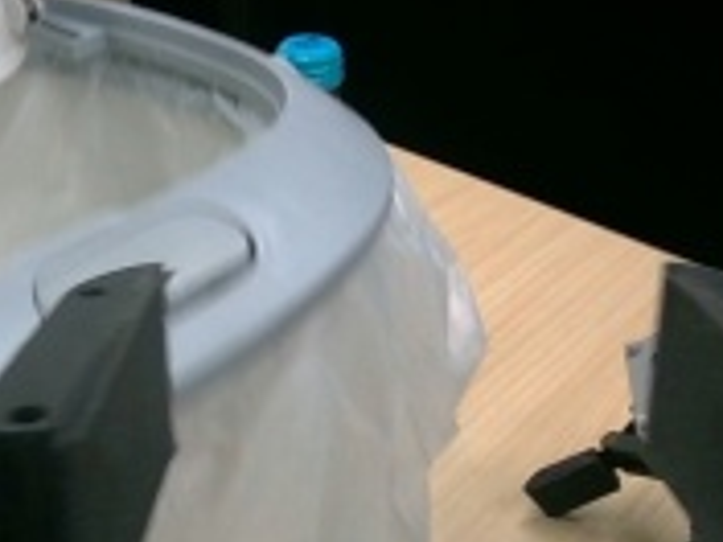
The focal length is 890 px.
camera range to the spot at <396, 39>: 98.8 centimetres
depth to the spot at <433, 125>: 100.7 centimetres
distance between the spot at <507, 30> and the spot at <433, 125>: 14.2 centimetres
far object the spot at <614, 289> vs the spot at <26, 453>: the spot at <614, 289>
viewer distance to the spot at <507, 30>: 91.2 centimetres
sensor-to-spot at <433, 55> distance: 97.1 centimetres
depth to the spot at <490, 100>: 95.6 centimetres
